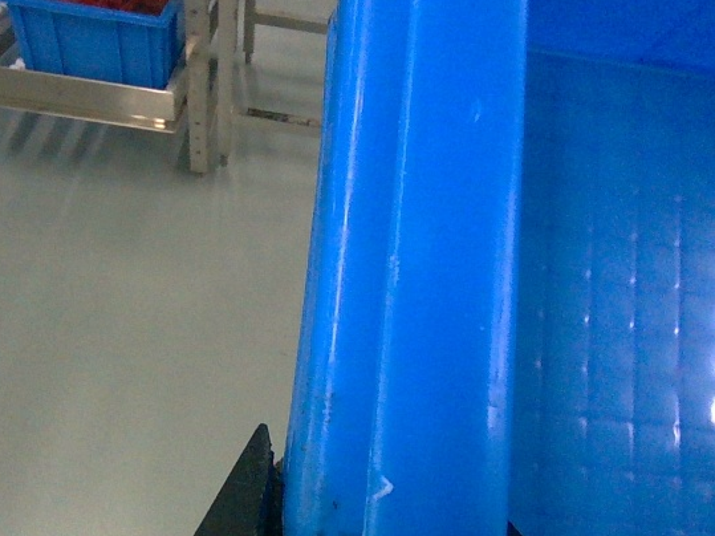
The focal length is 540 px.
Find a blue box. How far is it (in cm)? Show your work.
Position in the image: (98, 40)
Edge pixels: (17, 41), (182, 41)
Size in the image = 182 - 17 = 165 px
Actual size ~ 34.0 cm
Distance from the camera = focal length * actual size / size in the image = 540 * 34.0 / 165 = 111.3 cm
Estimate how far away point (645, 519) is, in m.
0.22
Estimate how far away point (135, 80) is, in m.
1.17
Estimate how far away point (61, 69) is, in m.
1.16
